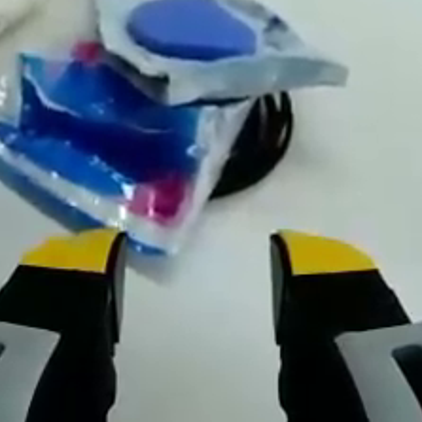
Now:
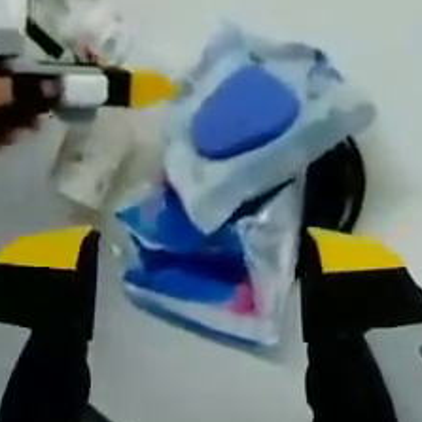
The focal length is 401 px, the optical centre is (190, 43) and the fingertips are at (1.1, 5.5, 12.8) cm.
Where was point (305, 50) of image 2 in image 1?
[262, 11]
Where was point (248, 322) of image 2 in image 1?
[149, 227]
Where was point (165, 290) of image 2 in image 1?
[46, 162]
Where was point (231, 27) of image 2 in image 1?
out of view
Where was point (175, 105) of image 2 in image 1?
out of view
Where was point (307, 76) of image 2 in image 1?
[264, 30]
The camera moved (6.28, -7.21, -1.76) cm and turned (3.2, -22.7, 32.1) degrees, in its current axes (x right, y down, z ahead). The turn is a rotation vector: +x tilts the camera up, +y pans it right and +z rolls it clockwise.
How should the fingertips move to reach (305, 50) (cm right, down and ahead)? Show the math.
Same point in image 1: (262, 11)
Lens distortion: small
Without the rotation = (262, 11) rotated by (-3.2, 22.7, -32.1) degrees = (410, -57)
Shift in y = -57 - 50 = -107 px
Pixels from centre = -57 - 43 = -100 px
Depth = (focal length · move down - pixels from centre · move ahead) / shift = (401 · (-7.21) - (-100) · (-1.76)) / (-107) = (-2891.21 - 176) / (-107) = -3067.21 / (-107) = 28.7 cm
Right of the camera ≈ 8.5 cm
Down from the camera ≈ 0.5 cm
Offset = (right, down, depth) - fingertips = (8.5, 0.5, 28.7) - (1.1, 5.5, 12.8) = (7.4, -5.0, 15.9) cm
Between the fingers? no
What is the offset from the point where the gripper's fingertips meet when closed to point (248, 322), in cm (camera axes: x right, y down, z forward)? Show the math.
Same point in image 1: (149, 227)
Lens distortion: noticeable, but triangulation still works here
Without the rotation = (149, 227) rotated by (-3.2, 22.7, -32.1) degrees = (432, 218)
Shift in x = 432 - 248 = 184 px
Pixels from centre = 432 - 190 = 242 px
Depth = (focal length · move right - pixels from centre · move ahead) / shift = (401 · 6.28 - 242 · (-1.76)) / 184 = (2518.28 - (-425.92)) / 184 = 2944.2 / 184 = 16.0 cm
Right of the camera ≈ 2.8 cm
Down from the camera ≈ 13.7 cm
Offset = (right, down, depth) - fingertips = (2.8, 13.7, 16.0) - (1.1, 5.5, 12.8) = (1.7, 8.2, 3.2) cm
Between the fingers? no
